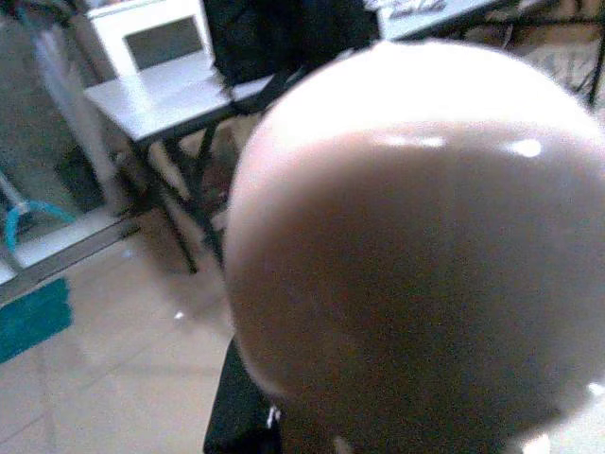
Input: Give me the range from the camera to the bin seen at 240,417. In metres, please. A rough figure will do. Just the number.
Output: 0.06
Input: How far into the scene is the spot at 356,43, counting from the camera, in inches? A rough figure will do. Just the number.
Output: 23
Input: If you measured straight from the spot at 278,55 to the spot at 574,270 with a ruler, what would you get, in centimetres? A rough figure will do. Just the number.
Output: 64
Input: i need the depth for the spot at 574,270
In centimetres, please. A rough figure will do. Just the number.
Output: 5
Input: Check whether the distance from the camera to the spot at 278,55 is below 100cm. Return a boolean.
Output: true
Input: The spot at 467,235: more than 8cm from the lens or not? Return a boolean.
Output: false
